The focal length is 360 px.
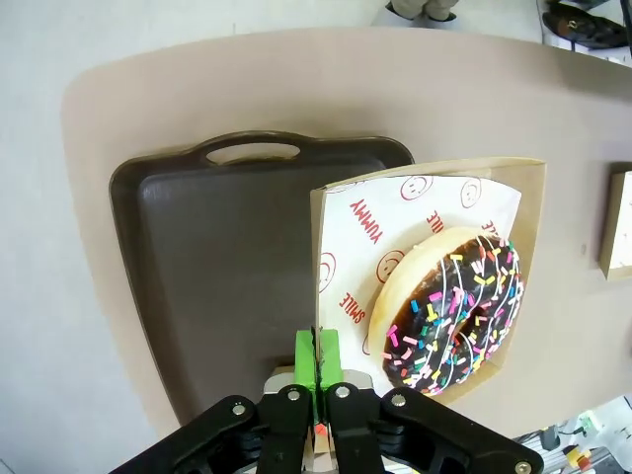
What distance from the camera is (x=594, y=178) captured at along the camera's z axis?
1.096ft

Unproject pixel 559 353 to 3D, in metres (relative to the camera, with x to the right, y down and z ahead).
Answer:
(0.358, 0.164, 0.423)

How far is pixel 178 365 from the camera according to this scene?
400mm

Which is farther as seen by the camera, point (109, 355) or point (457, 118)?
point (109, 355)

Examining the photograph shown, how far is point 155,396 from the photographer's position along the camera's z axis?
16.78 inches

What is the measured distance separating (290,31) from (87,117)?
0.731ft

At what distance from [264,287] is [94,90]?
0.903 feet

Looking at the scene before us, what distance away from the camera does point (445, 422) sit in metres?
0.084

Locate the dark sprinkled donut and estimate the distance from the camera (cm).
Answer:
(452, 311), 14.7 cm

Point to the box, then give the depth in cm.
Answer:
(360, 222), 13.9 cm

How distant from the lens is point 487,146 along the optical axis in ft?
1.058

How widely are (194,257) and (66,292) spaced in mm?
1387

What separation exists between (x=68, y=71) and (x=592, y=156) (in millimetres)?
1510

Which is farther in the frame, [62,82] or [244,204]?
[62,82]

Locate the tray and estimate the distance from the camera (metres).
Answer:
(217, 257), 0.353 metres

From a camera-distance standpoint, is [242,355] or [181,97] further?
[242,355]

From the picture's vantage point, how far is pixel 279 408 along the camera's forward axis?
9.5cm

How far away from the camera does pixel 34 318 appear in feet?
4.446

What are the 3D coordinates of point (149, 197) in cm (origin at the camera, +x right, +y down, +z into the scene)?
(-16.6, -4.4, 33.0)

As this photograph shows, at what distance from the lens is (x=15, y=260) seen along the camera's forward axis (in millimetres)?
1242
